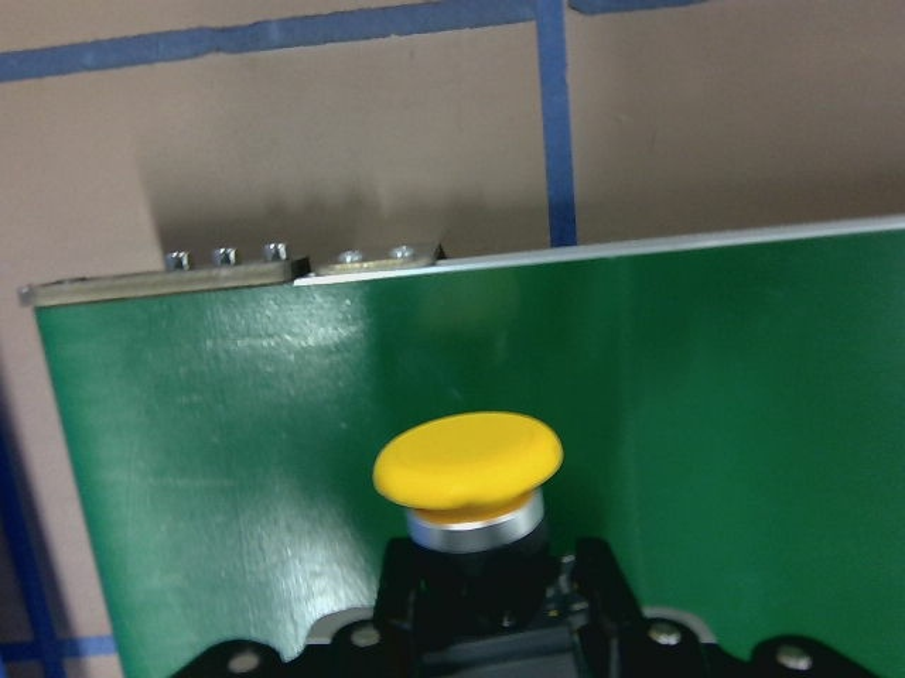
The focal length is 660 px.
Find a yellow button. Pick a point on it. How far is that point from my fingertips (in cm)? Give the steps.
Where the fingertips would meet: at (507, 576), depth ~ 16.0 cm
Yellow button: at (463, 466), depth ~ 14.6 cm
Forward = object depth - fingertip depth = 14.6 - 16.0 = -1.4 cm
Right of the fingertips ~ -1.1 cm
Down from the fingertips ~ -3.0 cm
Straight-line distance = sqrt(forward**2 + right**2 + down**2) = sqrt((-1.4)**2 + (-1.1)**2 + (-3.0)**2) = 3.5 cm
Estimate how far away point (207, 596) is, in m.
0.204
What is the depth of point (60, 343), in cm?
18.7
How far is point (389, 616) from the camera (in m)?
0.119
